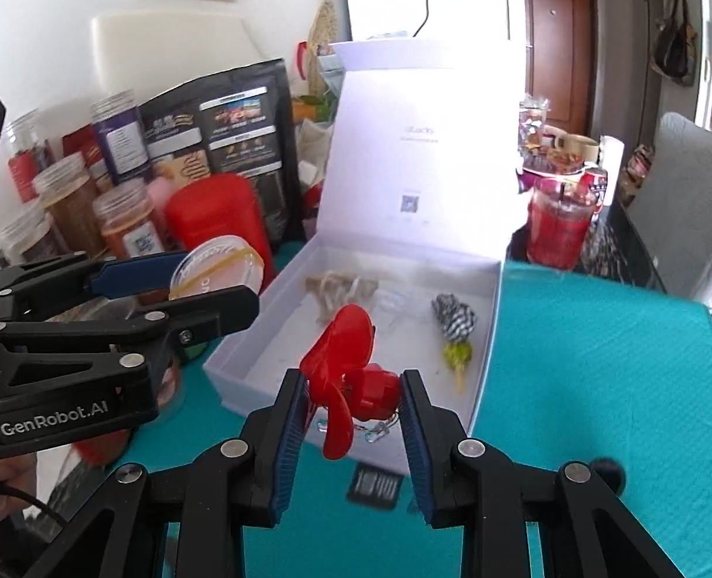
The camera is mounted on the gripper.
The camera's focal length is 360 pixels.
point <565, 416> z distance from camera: 10.4 inches
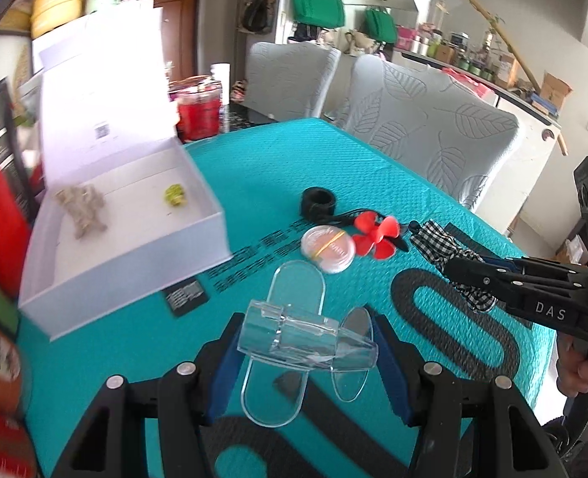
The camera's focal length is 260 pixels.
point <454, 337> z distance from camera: 7.6 inches
